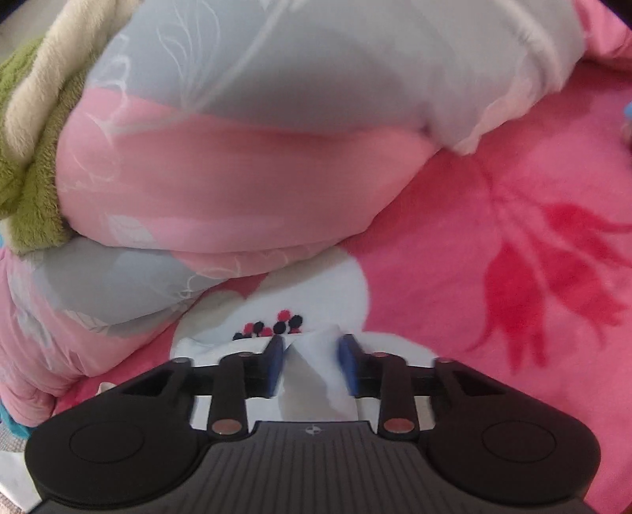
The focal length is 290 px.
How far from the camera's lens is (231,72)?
11.3 cm

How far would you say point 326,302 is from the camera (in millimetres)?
187

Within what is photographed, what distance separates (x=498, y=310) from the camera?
132mm

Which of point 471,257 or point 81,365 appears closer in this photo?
point 471,257

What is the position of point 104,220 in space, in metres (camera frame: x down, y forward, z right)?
(-0.035, 0.172, -0.150)

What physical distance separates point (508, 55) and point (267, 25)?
16.0 centimetres

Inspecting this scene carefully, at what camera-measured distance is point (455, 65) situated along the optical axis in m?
0.128

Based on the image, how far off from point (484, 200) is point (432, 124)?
0.200ft

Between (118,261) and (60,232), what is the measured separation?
72 millimetres

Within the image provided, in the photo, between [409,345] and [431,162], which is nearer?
[409,345]

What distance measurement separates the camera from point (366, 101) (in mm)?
138

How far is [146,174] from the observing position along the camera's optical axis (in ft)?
0.486

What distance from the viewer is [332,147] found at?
0.168 m

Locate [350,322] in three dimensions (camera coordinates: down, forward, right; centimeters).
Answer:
(3.1, 17.2, 2.2)

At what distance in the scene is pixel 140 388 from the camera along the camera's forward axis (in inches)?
2.81

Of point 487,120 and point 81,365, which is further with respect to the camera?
point 81,365

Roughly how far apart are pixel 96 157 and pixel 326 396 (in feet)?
0.609

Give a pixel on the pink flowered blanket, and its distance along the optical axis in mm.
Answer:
[493,245], 152 mm
